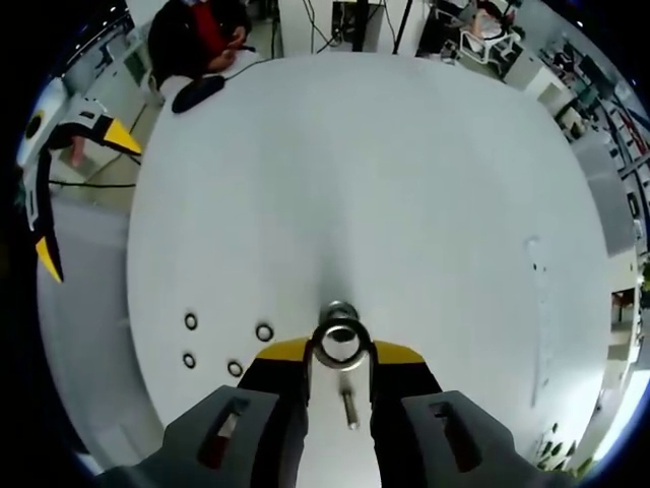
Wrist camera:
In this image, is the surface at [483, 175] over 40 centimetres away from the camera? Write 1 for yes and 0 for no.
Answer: 0
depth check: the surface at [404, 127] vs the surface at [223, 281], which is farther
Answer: the surface at [404, 127]
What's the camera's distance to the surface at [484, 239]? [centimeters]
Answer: 21.8 centimetres
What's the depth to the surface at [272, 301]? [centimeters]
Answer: 19.7 centimetres
